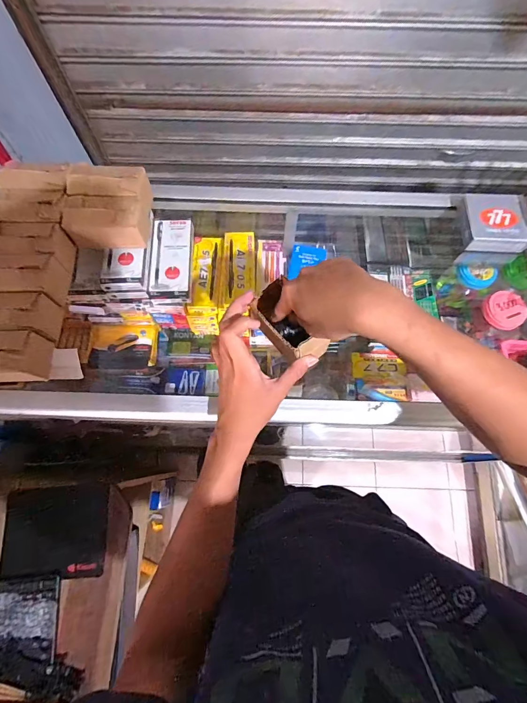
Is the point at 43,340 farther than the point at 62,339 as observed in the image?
No

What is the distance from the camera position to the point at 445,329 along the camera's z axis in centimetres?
30.3

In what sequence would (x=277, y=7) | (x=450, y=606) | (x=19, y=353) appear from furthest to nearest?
(x=277, y=7) > (x=19, y=353) > (x=450, y=606)

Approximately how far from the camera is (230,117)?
813 millimetres

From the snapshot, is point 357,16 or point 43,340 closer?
point 43,340

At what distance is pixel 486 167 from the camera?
91.7 cm

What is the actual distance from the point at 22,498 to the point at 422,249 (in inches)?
40.54

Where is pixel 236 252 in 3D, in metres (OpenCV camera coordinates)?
(-0.051, -0.183, 0.638)

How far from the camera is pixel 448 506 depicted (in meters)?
1.36

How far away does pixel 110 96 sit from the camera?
76.1 centimetres

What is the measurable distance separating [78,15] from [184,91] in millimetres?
215

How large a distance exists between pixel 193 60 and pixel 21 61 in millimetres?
437

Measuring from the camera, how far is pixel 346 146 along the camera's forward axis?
866mm

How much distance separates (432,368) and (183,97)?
82.3 centimetres

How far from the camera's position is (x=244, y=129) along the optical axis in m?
0.84

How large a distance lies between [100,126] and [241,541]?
0.93m

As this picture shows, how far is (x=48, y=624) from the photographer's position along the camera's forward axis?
2.190ft

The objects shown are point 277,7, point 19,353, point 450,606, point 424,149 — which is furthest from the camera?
point 424,149

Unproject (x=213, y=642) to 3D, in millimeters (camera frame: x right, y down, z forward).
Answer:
(-47, 270, 321)

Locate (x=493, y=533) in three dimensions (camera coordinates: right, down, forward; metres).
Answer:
(0.800, 0.630, 1.202)

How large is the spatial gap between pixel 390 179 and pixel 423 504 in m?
1.19

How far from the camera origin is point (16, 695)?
622mm

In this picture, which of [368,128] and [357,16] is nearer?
[357,16]
